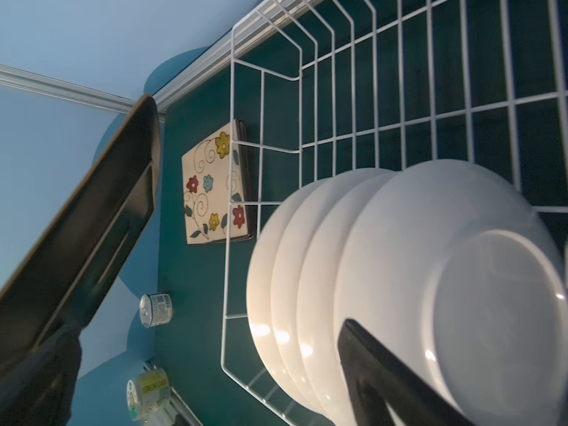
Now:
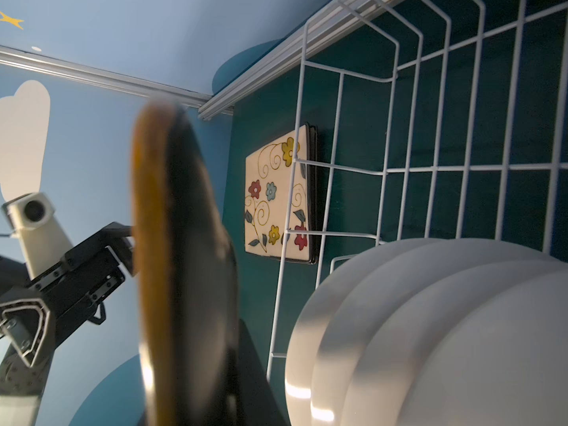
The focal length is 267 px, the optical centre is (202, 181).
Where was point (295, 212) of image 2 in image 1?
[232, 197]
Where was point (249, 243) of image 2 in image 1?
[190, 236]
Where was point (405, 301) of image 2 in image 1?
[329, 212]
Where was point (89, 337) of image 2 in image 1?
hidden
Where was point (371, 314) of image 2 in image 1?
[308, 228]
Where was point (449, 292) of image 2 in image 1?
[355, 198]
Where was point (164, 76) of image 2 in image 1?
[93, 80]
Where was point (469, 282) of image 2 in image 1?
[366, 190]
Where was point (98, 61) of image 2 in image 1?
[18, 59]
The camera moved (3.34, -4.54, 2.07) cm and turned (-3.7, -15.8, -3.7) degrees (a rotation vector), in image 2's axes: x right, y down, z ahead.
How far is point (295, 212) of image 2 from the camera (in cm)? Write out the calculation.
Match in image 1: (232, 197)
Lens distortion: small
Without the rotation = (232, 197) rotated by (3.7, 15.8, 3.7) degrees = (310, 185)
Disparity in y = 185 − 212 = -27 px
Pixels from centre = 185 − 181 = 4 px
Depth = (focal length × move down − pixels from centre × move ahead) ÷ disparity = (267 × (-4.54) − 4 × 2.07) ÷ (-27) = (-1212.18 − 8.28) ÷ (-27) = -1220.46 ÷ (-27) = 45.2 cm
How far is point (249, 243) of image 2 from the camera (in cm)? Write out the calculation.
Match in image 1: (190, 236)
Lens distortion: small
Without the rotation = (190, 236) rotated by (3.7, 15.8, 3.7) degrees = (261, 221)
Disparity in y = 221 − 243 = -22 px
Pixels from centre = 221 − 181 = 40 px
Depth = (focal length × move down − pixels from centre × move ahead) ÷ disparity = (267 × (-4.54) − 40 × 2.07) ÷ (-22) = (-1212.18 − 82.8) ÷ (-22) = -1294.98 ÷ (-22) = 58.9 cm
